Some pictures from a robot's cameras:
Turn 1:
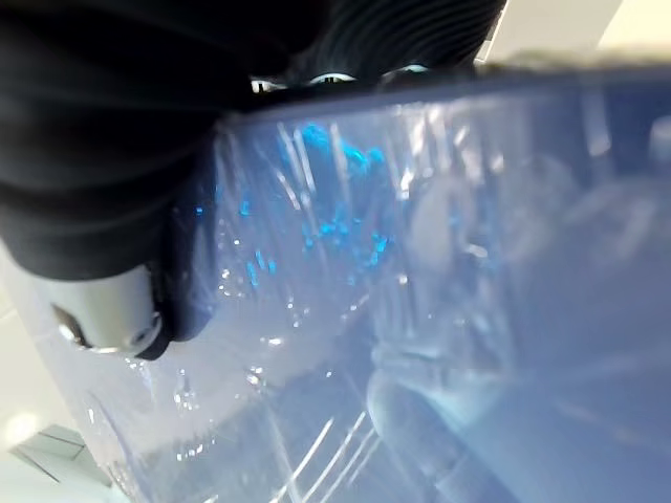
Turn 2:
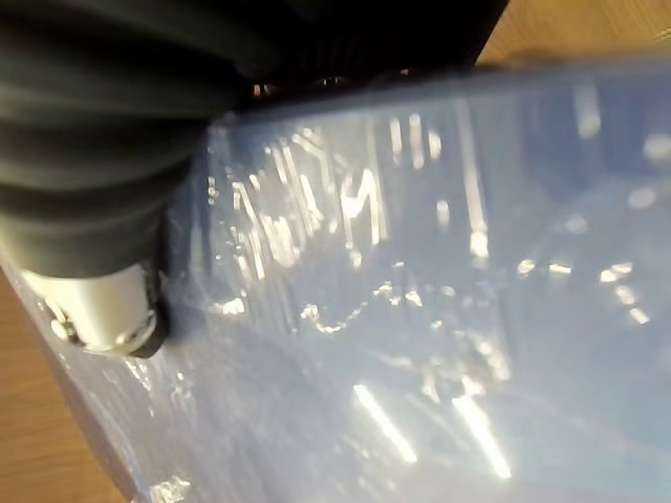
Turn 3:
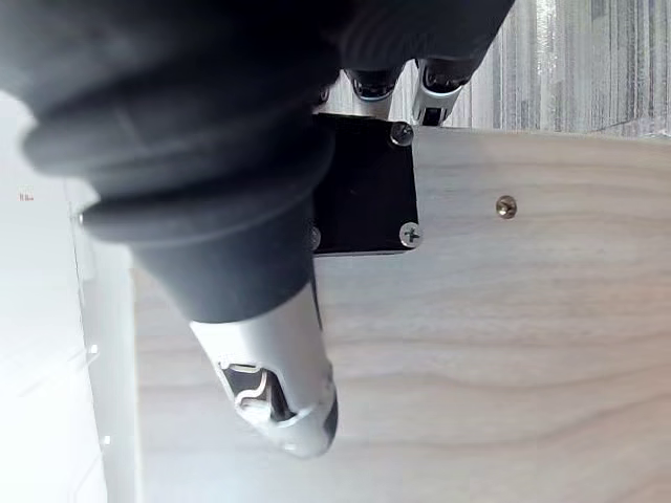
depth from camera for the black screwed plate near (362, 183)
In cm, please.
10.7 cm
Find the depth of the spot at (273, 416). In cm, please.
7.7 cm
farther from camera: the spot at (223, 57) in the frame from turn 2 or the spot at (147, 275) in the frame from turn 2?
the spot at (147, 275) in the frame from turn 2
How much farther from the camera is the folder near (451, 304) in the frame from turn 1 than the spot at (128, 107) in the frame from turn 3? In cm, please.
6.1 cm
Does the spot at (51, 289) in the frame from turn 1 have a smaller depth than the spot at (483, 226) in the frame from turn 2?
no
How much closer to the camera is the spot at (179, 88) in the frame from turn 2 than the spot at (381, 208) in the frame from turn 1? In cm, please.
4.5 cm
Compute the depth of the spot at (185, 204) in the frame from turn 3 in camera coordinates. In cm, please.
4.9 cm
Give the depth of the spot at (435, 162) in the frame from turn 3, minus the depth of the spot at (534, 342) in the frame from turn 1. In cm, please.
2.8 cm
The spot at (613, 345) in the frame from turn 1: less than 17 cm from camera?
yes
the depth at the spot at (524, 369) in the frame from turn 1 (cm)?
9.6 cm
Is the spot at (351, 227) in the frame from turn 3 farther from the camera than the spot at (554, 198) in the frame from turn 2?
yes
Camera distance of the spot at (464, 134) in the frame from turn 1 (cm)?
9.2 cm
